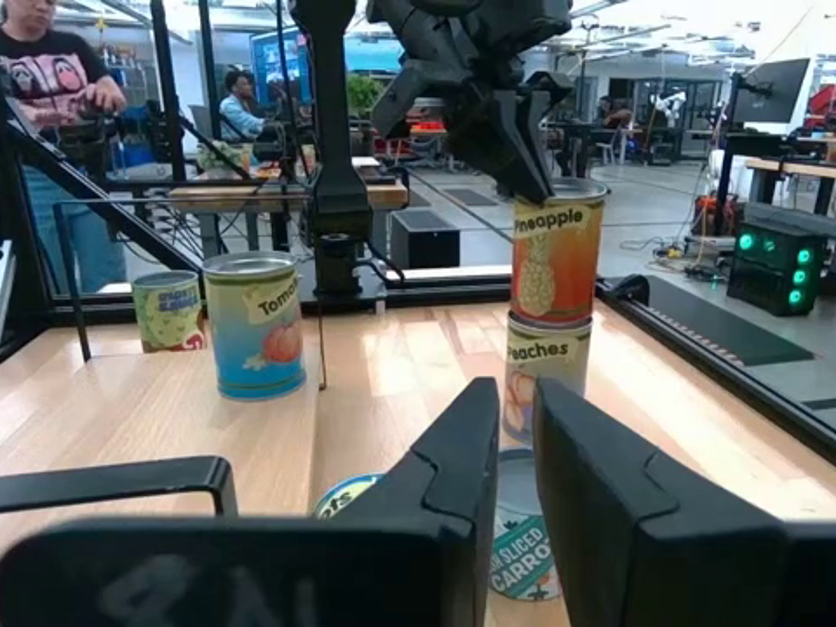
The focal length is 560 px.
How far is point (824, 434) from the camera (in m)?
0.448
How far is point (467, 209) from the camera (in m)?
4.262
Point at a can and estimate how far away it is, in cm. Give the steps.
Position in the image: (249, 277)
Edge pixels: (211, 329), (298, 321)
Size in the image = √((298 − 211)² + (329 − 321)²) = 87 px
Actual size ≈ 6.2 cm
Depth = focal length × actual size ÷ size in the image = 560 × 6.2 ÷ 87 = 39.9 cm
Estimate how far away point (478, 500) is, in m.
0.063
